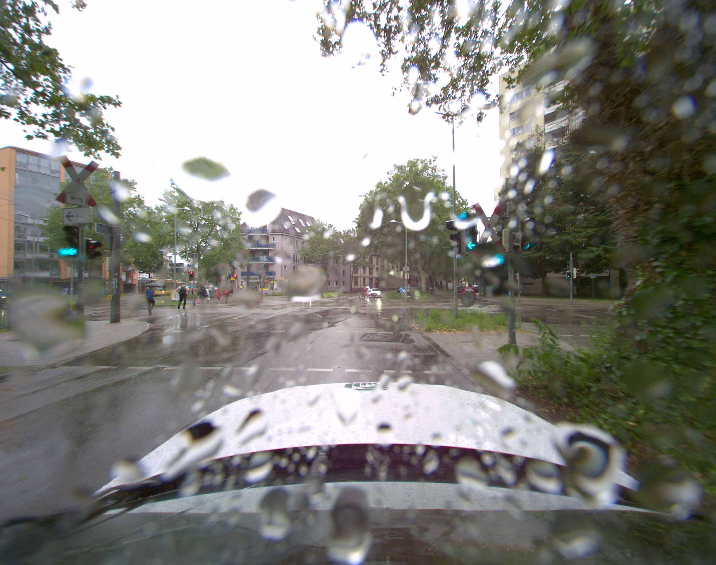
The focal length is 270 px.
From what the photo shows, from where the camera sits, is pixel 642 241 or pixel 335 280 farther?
pixel 335 280

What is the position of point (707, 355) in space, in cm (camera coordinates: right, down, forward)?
(763, 163, 594)

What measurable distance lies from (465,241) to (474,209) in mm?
815

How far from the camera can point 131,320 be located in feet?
42.2

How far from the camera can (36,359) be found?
19.1 feet

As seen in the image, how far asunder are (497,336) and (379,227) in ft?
88.7

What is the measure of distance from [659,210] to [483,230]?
2722 cm

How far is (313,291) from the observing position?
97.4 feet

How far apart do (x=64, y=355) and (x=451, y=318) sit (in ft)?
36.3

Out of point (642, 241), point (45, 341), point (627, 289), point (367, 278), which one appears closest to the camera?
point (45, 341)

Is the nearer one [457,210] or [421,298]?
[457,210]

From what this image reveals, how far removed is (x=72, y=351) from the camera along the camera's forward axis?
6.60 meters

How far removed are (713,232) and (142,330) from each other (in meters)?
36.7

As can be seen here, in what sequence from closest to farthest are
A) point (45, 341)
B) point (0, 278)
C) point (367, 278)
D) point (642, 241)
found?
point (45, 341) → point (642, 241) → point (0, 278) → point (367, 278)

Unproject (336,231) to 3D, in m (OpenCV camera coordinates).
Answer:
(-5.62, -10.38, 57.20)

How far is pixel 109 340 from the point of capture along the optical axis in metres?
7.76

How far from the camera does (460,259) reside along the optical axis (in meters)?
6.82

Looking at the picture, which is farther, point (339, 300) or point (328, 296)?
point (328, 296)

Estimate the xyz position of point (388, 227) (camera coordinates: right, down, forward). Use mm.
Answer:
(3291, -6867, 34996)

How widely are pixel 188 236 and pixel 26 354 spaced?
34863 millimetres

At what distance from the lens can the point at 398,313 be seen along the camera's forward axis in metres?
27.0

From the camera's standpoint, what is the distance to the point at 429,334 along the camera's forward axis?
813cm

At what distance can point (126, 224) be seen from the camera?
25.3ft
